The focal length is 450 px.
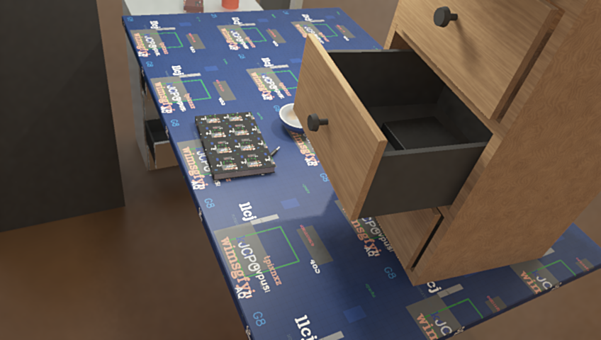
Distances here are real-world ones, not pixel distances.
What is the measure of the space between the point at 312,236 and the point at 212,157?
26.9 centimetres

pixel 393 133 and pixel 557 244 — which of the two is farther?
pixel 557 244

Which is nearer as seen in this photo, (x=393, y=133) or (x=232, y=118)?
(x=393, y=133)

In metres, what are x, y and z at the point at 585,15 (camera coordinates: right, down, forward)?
(0.297, -0.161, 0.468)

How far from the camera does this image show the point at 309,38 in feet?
2.336

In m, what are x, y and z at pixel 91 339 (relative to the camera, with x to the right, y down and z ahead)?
(-0.686, 0.558, 1.475)

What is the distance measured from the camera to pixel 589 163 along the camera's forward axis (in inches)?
27.45

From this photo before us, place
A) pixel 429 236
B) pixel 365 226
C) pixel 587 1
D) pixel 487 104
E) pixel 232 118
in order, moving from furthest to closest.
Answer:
pixel 232 118
pixel 365 226
pixel 429 236
pixel 487 104
pixel 587 1

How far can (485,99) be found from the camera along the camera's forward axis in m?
0.582

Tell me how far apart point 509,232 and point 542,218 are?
64 mm

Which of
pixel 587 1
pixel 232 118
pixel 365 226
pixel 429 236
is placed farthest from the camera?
pixel 232 118

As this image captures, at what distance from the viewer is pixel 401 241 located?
807 millimetres

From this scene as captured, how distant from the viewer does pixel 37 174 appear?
160.2cm

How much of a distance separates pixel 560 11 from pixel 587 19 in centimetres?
39.4

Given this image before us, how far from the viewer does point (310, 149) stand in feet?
3.403

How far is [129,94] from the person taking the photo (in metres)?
2.460

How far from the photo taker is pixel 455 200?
0.675 meters

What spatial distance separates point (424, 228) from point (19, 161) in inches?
55.94

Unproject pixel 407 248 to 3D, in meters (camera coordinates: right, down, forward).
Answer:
(0.188, 0.139, 0.792)

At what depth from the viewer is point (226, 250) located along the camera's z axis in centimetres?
79.5

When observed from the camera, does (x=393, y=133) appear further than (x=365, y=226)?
No

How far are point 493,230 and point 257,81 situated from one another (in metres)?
0.721

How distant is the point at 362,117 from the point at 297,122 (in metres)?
0.535
